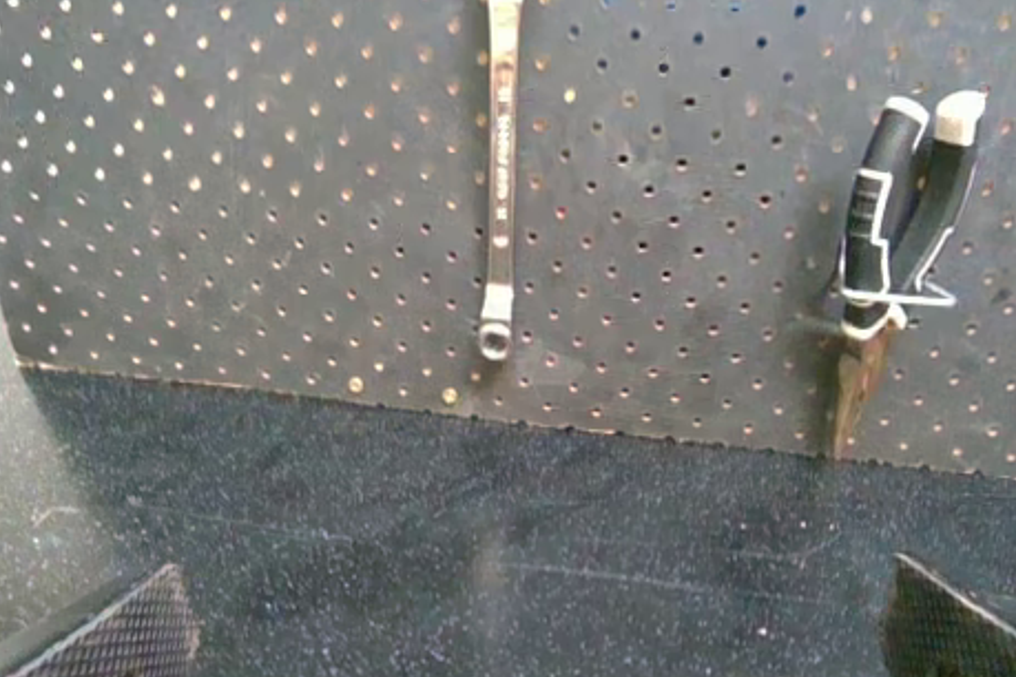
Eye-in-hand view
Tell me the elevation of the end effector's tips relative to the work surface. The fingertips are 15.3 cm off the work surface.
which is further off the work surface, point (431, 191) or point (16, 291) Of point (431, 191) and point (16, 291), point (431, 191) is higher.
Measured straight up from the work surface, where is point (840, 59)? Relative to the work surface, the height of point (840, 59) is 19.0 cm.
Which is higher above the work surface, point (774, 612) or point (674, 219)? The one that's higher is point (674, 219).
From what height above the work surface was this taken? The camera is 23.2 cm above the work surface.
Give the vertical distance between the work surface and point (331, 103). Measured up from the work surface, point (331, 103) is at 15.9 cm.
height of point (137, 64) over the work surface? Point (137, 64) is 17.1 cm above the work surface.
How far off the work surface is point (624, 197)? Relative to the work surface, the height of point (624, 197) is 12.6 cm.
